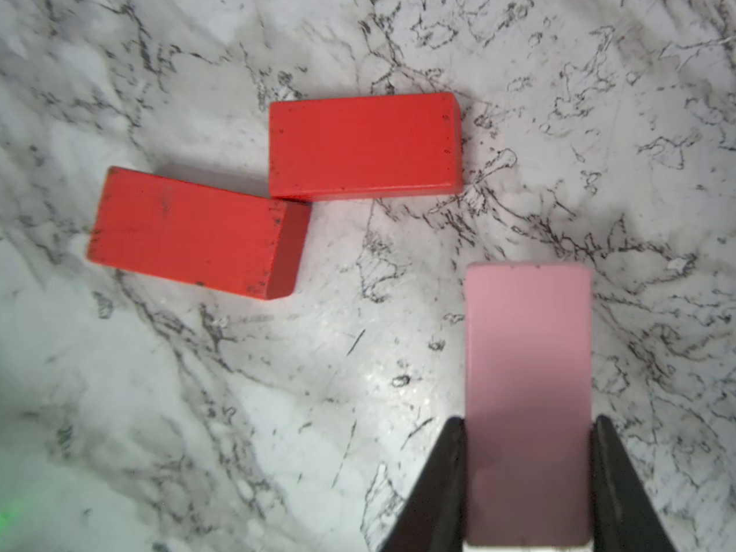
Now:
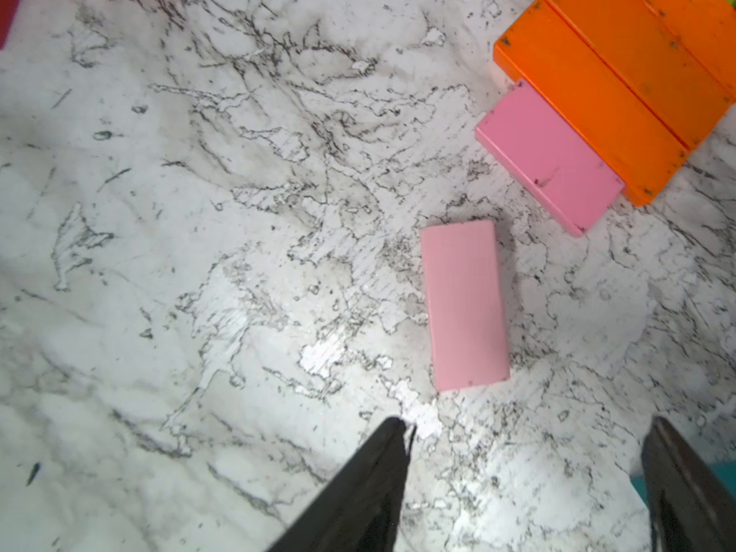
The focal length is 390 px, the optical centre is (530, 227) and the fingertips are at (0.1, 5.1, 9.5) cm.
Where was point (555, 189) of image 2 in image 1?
out of view
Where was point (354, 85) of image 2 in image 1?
[673, 290]
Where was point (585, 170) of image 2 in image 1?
out of view
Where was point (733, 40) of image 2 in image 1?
out of view
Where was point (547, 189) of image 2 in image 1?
out of view
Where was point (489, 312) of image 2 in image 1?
out of view
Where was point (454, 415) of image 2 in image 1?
out of view
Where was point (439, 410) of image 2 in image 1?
out of view
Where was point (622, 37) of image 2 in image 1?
out of view
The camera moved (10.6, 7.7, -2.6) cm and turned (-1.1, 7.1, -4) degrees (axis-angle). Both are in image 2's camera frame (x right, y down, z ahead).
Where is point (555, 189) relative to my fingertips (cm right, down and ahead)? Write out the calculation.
In image 1: out of view, so can't triangulate
Estimated depth ≈ 15.9 cm
Right of the camera ≈ 1.0 cm
Down from the camera ≈ -1.4 cm
From the fingertips = (right, down, depth) − fingertips = (1.0, -1.4, 15.9) − (0.1, 5.1, 9.5) = (0.9, -6.5, 6.4) cm
Between the fingers? no
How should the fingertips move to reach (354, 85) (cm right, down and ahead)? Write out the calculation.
In image 1: (673, 290)
Lens distortion: small
Without the rotation = (673, 290) rotated by (1.1, -7.1, 4) degrees = (616, 288)
Parallax in x = 616 − 354 = 262 px
Pixels from centre = 616 − 530 = 86 px
Depth = (focal length × move right − pixels from centre × move ahead) ÷ parallax = (390 × 10.6 − 86 × (-2.6)) ÷ 262 = (4134 − (-223.6)) ÷ 262 = 4357.6 ÷ 262 = 16.6 cm
Right of the camera ≈ -7.5 cm
Down from the camera ≈ -5.6 cm
From the fingertips = (right, down, depth) − fingertips = (-7.5, -5.6, 16.6) − (0.1, 5.1, 9.5) = (-7.6, -10.7, 7.1) cm
Between the fingers? no
